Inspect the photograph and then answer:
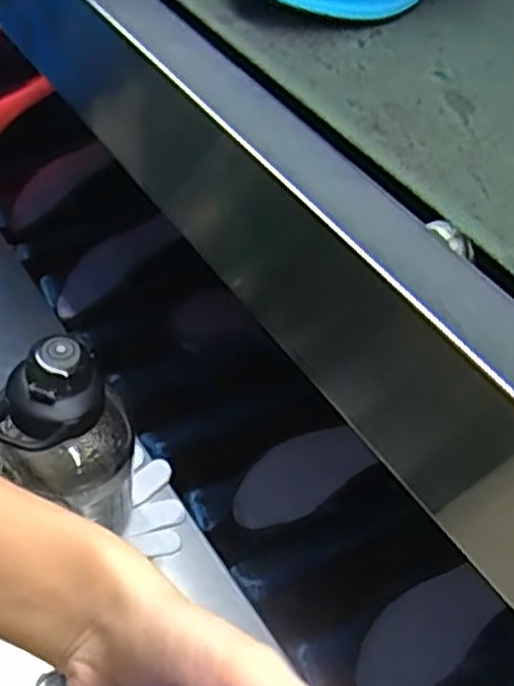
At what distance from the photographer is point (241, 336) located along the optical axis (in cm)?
84.5

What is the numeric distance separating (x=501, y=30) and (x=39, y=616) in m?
0.476

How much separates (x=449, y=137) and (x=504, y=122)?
0.040 m

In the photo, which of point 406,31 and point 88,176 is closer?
point 406,31

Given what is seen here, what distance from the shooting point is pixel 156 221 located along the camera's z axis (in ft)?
3.020

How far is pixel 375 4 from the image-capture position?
0.530m

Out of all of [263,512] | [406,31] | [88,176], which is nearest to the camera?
[406,31]

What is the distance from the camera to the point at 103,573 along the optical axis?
0.244m

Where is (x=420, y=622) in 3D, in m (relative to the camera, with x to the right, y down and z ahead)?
(0.148, 0.258, 0.683)

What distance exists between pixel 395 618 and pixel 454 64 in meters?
0.464

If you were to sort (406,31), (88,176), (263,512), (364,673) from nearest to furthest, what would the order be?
(406,31)
(364,673)
(263,512)
(88,176)

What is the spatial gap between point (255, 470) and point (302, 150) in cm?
41.9

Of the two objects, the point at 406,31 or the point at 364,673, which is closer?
the point at 406,31

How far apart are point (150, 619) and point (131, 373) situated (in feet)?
2.069

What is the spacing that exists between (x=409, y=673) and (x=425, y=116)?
0.473 meters

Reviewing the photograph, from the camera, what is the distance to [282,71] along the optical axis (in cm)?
47.9

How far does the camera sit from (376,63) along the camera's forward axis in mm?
496

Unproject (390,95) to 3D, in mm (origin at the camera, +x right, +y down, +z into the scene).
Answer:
(72, -139, 469)

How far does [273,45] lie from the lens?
1.626 ft

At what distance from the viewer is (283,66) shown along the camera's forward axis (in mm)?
480

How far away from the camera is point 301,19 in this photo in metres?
0.510

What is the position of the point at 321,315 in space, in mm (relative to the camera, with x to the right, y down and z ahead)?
(50, -20, 642)

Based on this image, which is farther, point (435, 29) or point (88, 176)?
point (88, 176)
